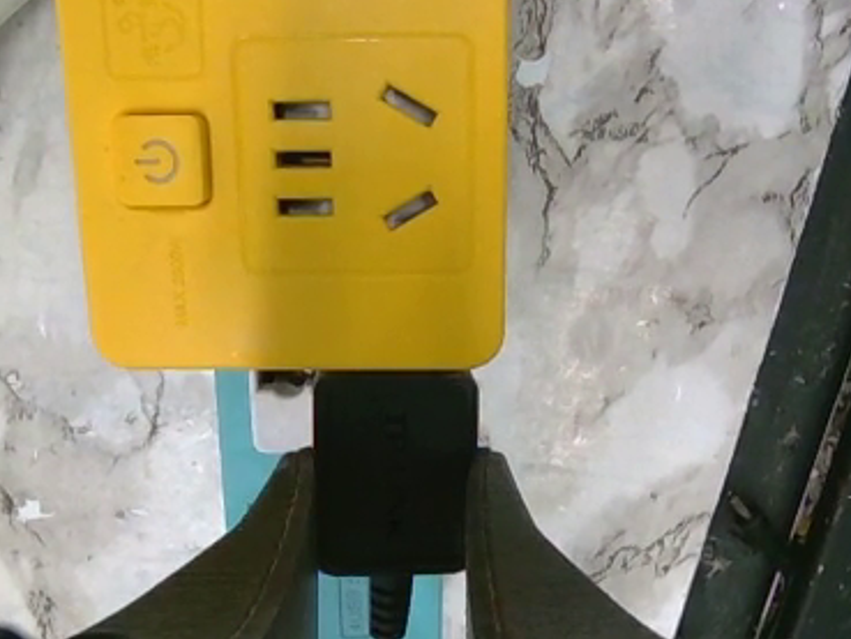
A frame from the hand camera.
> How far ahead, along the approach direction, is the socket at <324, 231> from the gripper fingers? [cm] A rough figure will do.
1
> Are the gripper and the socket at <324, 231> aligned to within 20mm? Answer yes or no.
No.
